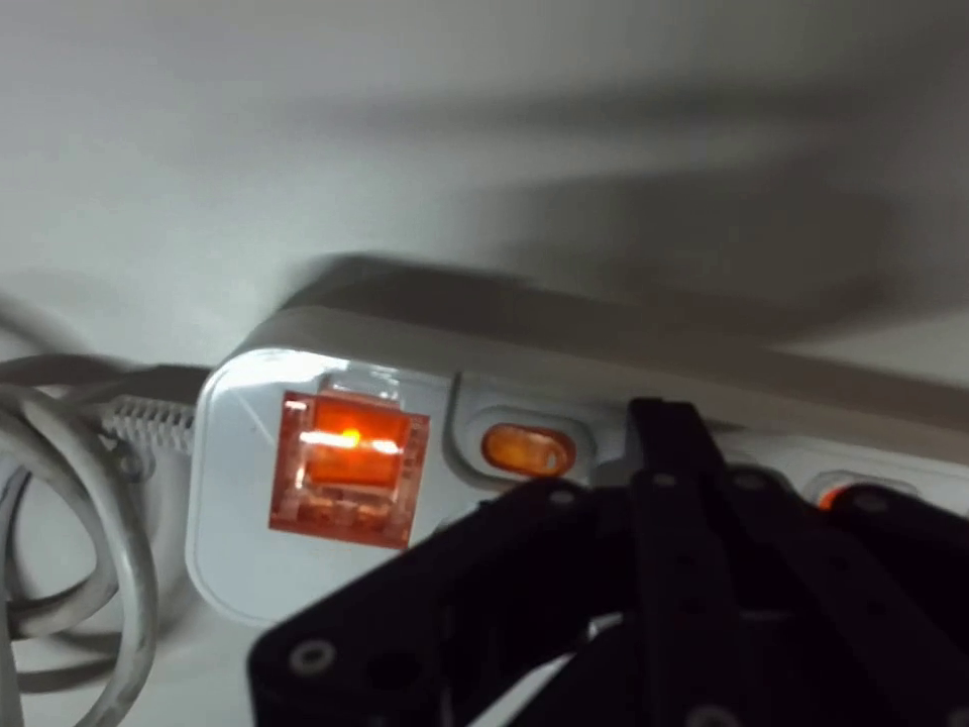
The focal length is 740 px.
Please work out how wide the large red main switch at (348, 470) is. 3.3 cm wide.
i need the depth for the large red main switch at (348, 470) The camera is 17.2 cm from the large red main switch at (348, 470).
